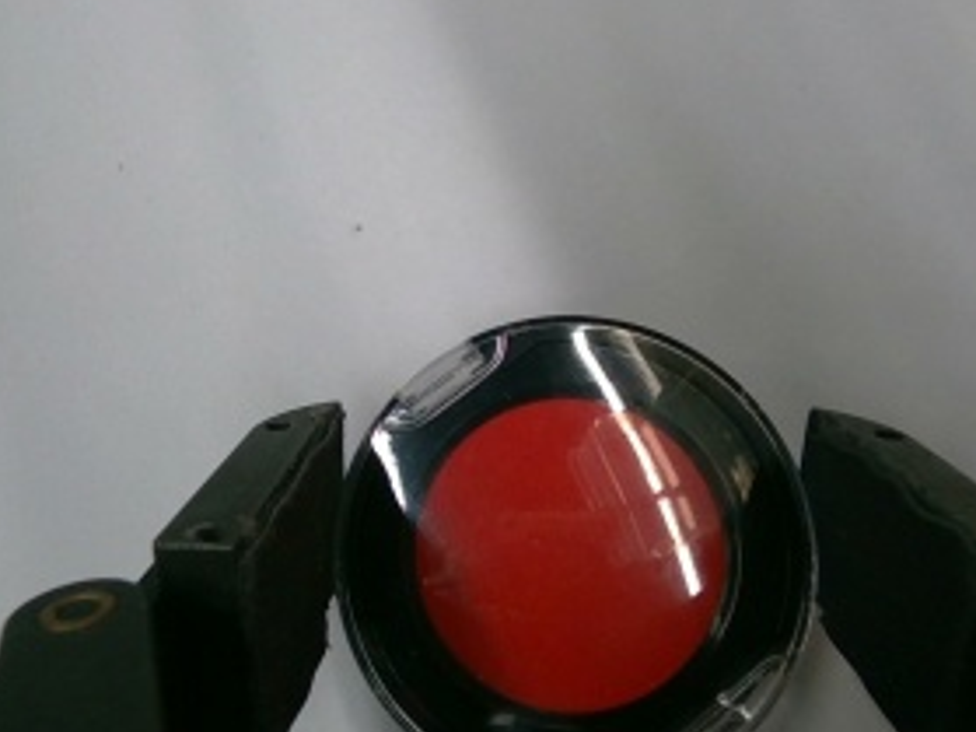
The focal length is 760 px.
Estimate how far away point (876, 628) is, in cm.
7.9
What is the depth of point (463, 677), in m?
0.078
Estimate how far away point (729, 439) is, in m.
0.082
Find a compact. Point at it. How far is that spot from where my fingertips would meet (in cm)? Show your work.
Where the fingertips would meet: at (554, 457), depth ≈ 11.2 cm
Compact: at (575, 562), depth ≈ 7.9 cm
Forward = object depth − fingertip depth = 7.9 − 11.2 = -3.3 cm
Right of the fingertips ≈ -0.1 cm
Down from the fingertips ≈ 0.8 cm
Distance = √(forward² + right² + down²) = √((-3.3)² + (-0.1)² + 0.8²) = 3.4 cm
